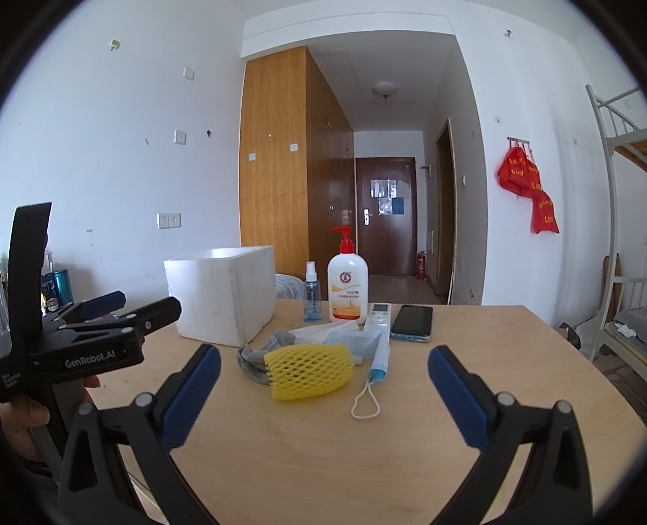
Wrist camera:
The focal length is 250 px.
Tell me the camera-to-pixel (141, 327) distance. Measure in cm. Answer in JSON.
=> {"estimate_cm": 12}
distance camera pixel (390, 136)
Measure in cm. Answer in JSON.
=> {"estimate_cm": 371}
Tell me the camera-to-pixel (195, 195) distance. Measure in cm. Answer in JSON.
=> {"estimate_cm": 140}
